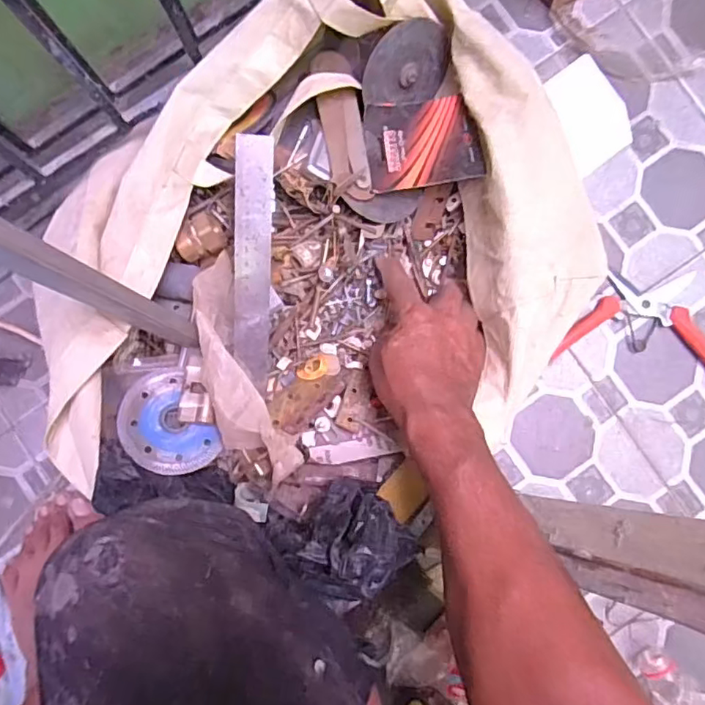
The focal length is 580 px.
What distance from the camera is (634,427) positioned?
564 mm

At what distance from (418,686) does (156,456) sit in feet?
1.03

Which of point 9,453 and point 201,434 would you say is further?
point 9,453

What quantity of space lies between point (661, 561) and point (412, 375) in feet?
0.67

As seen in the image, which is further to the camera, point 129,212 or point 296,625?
point 129,212

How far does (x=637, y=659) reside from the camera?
0.55 m

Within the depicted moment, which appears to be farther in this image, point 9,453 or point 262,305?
point 9,453

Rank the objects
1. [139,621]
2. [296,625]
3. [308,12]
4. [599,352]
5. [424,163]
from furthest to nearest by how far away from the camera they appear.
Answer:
[599,352], [424,163], [308,12], [296,625], [139,621]

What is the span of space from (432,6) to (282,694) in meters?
0.52

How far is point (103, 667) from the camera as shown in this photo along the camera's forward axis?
0.32 m

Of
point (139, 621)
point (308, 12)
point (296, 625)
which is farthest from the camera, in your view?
point (308, 12)

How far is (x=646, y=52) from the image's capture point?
0.58 meters

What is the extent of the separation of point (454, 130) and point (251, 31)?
7.37 inches

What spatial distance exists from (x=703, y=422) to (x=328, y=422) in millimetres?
366

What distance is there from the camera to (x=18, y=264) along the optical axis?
1.035ft

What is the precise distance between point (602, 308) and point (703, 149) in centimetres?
19.0

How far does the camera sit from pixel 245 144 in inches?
17.28

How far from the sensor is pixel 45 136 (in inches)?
19.43

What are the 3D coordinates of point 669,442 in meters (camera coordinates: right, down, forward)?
(0.310, 0.088, 0.564)

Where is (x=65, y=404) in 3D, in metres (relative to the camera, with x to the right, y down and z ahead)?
(-0.230, 0.041, 0.462)

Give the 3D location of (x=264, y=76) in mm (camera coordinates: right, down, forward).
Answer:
(-73, -230, 481)

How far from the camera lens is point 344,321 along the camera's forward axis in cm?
55.9

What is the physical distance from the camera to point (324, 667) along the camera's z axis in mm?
353
